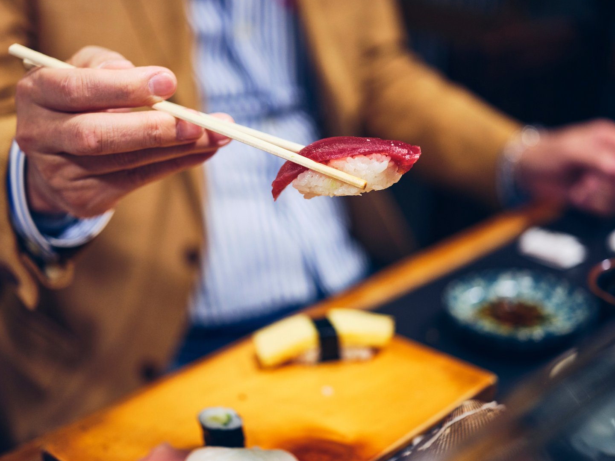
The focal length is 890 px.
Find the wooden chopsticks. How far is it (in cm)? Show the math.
Pixel: (215, 124)
Endpoints: (11, 46), (366, 183)
Span in the image = √((366 − 11)² + (183 − 46)²) = 381 px
Real span ≈ 18.8 cm
Distance from the camera = focal length × real span / span in the image = 890 × 18.8 / 381 = 43.9 cm
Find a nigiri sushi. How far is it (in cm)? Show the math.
Pixel: (349, 161)
Endpoints: (272, 182), (419, 153)
Span in the image = √((419 − 272)² + (182 − 153)²) = 150 px
Real span ≈ 7.7 cm
Distance from the camera = focal length × real span / span in the image = 890 × 7.7 / 150 = 45.7 cm
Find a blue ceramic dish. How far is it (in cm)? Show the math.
Pixel: (518, 308)
Endpoints: (442, 301), (596, 314)
Span in the image = √((596 − 442)² + (314 − 301)²) = 155 px
Real span ≈ 11.0 cm
Distance from the camera = focal length × real span / span in the image = 890 × 11.0 / 155 = 63.2 cm
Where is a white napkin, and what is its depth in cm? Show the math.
Pixel: (552, 248)
Endpoints: (519, 239), (585, 256)
Span in the image = √((585 − 519)² + (256 − 239)²) = 68 px
Real span ≈ 5.6 cm
Distance from the camera = focal length × real span / span in the image = 890 × 5.6 / 68 = 73.3 cm
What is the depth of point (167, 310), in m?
0.739
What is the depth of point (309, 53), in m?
0.860
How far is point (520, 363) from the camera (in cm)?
59.0
